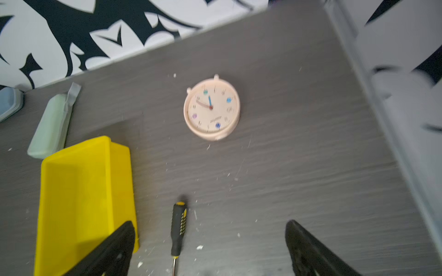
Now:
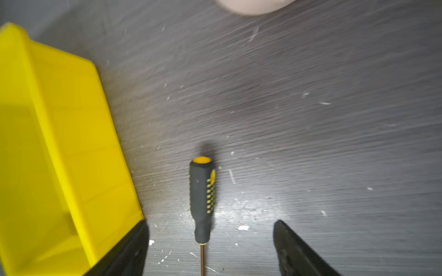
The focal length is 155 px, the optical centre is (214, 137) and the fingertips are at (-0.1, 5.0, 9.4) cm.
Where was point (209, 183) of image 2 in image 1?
[182, 216]
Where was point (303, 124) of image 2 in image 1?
[228, 188]
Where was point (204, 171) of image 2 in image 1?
[180, 209]
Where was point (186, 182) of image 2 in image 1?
[170, 218]
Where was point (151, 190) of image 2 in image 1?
[147, 224]
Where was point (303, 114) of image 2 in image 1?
[228, 183]
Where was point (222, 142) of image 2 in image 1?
[191, 195]
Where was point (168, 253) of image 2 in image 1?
[150, 272]
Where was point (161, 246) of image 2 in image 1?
[147, 266]
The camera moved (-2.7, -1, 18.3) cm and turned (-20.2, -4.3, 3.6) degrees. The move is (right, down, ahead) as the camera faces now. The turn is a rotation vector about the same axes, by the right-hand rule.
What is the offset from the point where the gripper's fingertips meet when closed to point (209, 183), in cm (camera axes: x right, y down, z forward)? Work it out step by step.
Same point in image 1: (182, 216)
Lens distortion: small, but non-square pixels can throw off triangulation
Estimated depth ≈ 15.2 cm
Right of the camera ≈ -0.5 cm
Down from the camera ≈ 4.2 cm
Offset = (right, down, depth) − fingertips = (-0.5, 4.2, 15.2) − (-0.1, 5.0, 9.4) = (-0.4, -0.8, 5.8) cm
Between the fingers? no
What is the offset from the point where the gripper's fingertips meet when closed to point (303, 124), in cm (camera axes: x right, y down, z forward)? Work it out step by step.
Same point in image 1: (228, 188)
Lens distortion: small
Corrected for the turn = (228, 188) rotated by (20.2, 4.3, -3.6) degrees = (240, 131)
Parallax in x = 240 − 303 = -63 px
Pixels from centre = 240 − 214 = 26 px
Depth = (focal length × move right − pixels from centre × move ahead) / parallax = (155 × (-2.7) − 26 × 18.3) / (-63) = (-418.5 − 475.8) / (-63) = -894.3 / (-63) = 14.2 cm
Right of the camera = (x − centre x) × depth / focal length = (303 − 214) × 14.2 / 155 = 8.2 cm
Down from the camera = (y − centre y) × depth / focal length = (124 − 137) × 14.2 / 155 = -1.2 cm
Offset = (right, down, depth) − fingertips = (8.2, -1.2, 14.2) − (-0.1, 5.0, 9.4) = (8.3, -6.2, 4.8) cm
Between the fingers? no
